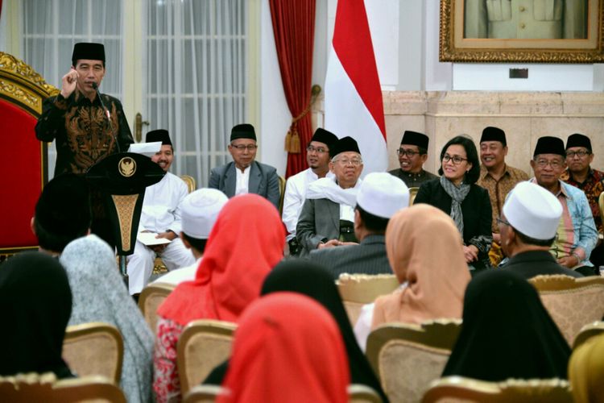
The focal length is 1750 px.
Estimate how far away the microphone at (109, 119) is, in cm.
860.3
